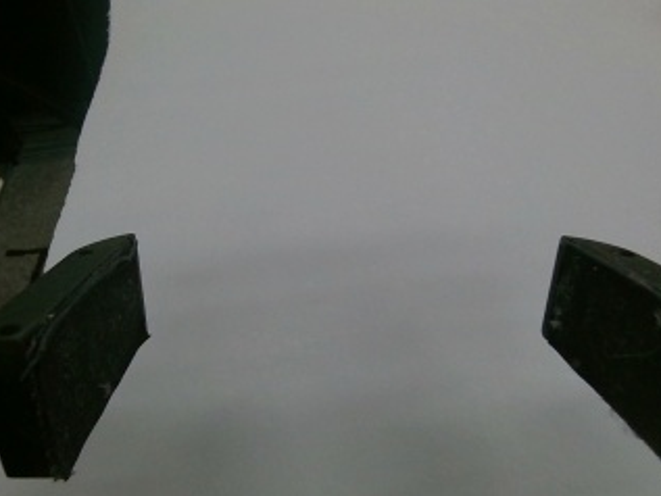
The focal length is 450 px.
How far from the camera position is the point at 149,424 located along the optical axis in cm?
14.4

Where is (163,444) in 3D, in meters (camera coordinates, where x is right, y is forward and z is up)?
(-0.053, 0.140, -0.063)

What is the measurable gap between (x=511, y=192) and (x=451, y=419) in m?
0.113

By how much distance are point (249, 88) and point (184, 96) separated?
0.039 metres

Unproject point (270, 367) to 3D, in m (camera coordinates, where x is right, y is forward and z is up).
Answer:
(-0.021, 0.157, -0.042)

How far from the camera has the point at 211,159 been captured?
22.9 cm

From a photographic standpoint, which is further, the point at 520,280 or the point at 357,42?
the point at 357,42

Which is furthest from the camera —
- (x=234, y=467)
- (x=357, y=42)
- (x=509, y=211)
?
(x=357, y=42)

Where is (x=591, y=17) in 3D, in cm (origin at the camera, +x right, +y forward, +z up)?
(17.7, 32.0, 15.7)

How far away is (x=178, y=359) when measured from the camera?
15.8cm

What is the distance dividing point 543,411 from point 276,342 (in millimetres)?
90

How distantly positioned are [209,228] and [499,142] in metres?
0.151

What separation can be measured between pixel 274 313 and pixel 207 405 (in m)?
0.040

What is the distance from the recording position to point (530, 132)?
0.241 m

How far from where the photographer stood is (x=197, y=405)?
0.148 metres

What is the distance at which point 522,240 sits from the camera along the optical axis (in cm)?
19.3

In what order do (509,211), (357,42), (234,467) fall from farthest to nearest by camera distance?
(357,42), (509,211), (234,467)

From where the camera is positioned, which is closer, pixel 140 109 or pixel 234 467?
pixel 234 467

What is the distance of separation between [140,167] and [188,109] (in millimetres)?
52

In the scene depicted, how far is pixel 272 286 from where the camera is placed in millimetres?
178

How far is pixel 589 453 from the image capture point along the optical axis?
0.140m

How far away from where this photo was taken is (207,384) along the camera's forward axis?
0.501ft

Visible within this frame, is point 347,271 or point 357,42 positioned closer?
point 347,271
